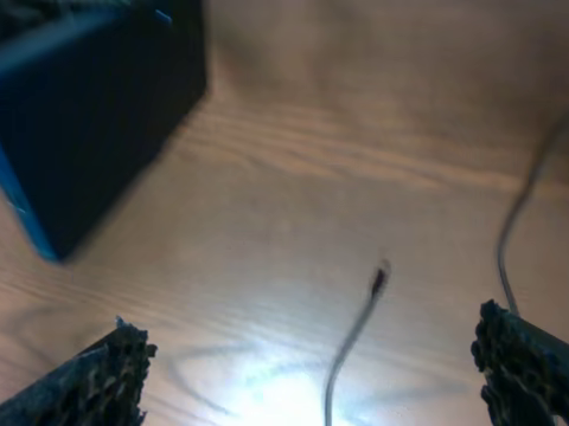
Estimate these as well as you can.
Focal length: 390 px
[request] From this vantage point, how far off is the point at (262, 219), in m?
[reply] Estimated at 0.403 m.
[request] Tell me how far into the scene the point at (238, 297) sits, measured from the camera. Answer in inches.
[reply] 15.7 in or so.
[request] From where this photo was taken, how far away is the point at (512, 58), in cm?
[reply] Around 36.5 cm.
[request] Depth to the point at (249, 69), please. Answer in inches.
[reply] The point at (249, 69) sits about 16.8 in away.
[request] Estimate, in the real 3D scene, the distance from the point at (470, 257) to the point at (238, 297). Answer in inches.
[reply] Roughly 9.0 in.
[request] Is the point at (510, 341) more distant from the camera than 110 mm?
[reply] no
